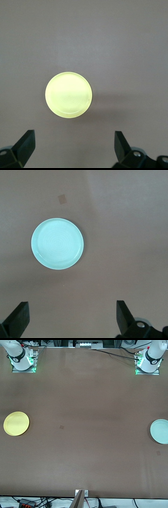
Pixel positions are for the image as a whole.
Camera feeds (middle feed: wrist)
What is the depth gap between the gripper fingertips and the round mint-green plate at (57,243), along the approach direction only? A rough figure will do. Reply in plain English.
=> To be level with the round mint-green plate at (57,243), the gripper must still advance 38 centimeters.
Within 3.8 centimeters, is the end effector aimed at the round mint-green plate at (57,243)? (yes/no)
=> No.
